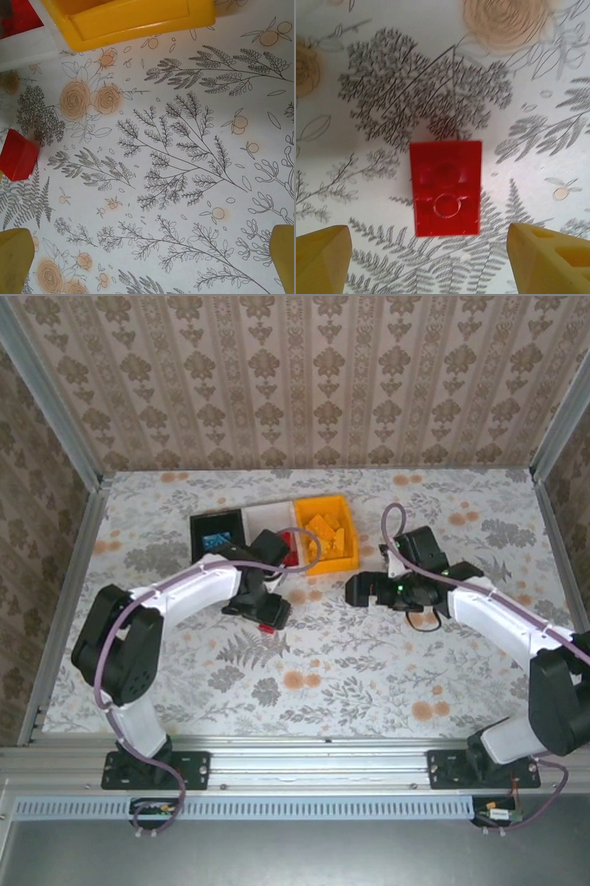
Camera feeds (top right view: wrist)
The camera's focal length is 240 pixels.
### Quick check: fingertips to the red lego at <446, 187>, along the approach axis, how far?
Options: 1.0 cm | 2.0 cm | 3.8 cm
2.0 cm

